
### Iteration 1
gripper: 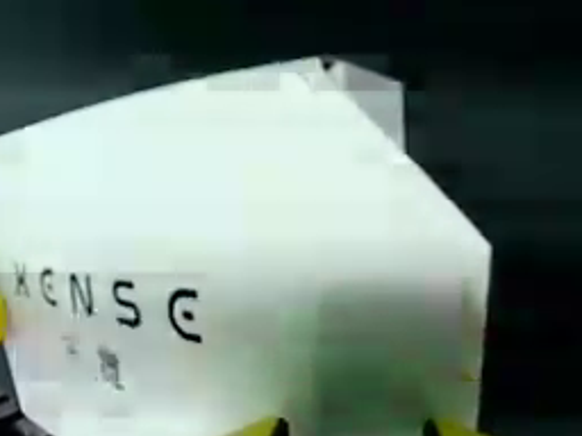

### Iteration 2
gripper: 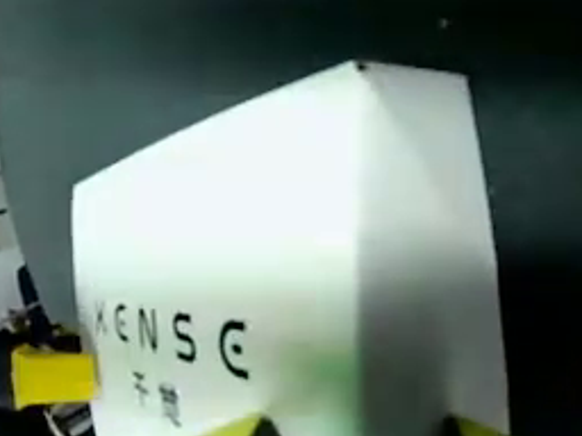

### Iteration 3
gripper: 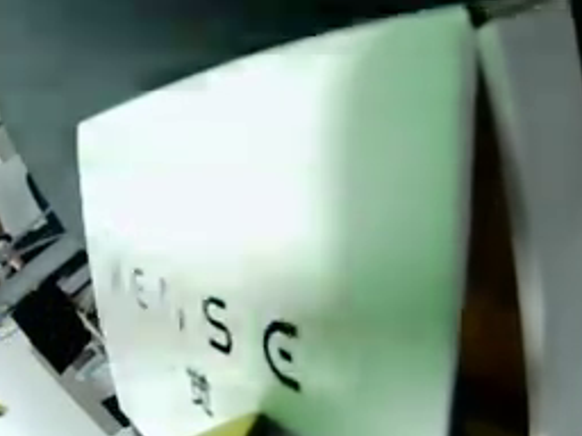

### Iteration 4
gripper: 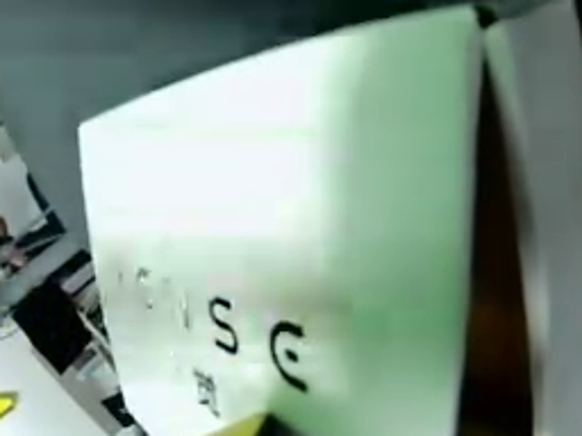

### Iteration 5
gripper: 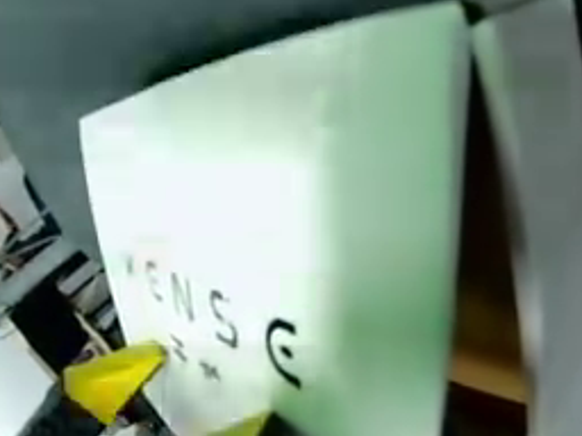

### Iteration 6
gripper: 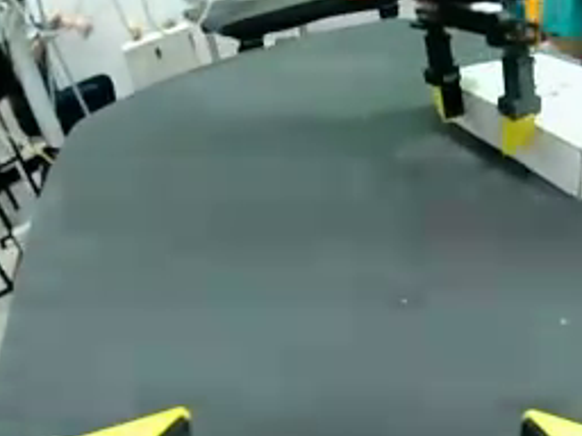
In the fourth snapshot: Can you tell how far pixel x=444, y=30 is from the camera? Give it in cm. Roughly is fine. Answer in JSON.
{"result_cm": 6}

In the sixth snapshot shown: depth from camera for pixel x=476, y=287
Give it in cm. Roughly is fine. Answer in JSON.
{"result_cm": 26}

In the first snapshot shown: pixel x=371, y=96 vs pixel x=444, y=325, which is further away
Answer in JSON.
{"result": "pixel x=371, y=96"}

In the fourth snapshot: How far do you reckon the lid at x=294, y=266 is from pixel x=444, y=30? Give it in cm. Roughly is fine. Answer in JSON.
{"result_cm": 6}

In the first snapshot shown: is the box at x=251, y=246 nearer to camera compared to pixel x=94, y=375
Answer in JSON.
{"result": true}

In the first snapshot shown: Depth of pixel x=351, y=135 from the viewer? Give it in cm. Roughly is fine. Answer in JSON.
{"result_cm": 10}

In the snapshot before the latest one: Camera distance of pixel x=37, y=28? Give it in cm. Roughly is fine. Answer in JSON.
{"result_cm": 29}

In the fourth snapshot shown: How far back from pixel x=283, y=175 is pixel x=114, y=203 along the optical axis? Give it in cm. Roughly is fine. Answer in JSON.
{"result_cm": 9}

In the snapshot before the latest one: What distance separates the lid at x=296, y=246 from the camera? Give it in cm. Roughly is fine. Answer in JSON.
{"result_cm": 9}

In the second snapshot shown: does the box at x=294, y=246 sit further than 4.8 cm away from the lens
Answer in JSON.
{"result": true}

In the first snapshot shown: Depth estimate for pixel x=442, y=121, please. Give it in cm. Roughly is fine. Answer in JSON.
{"result_cm": 13}

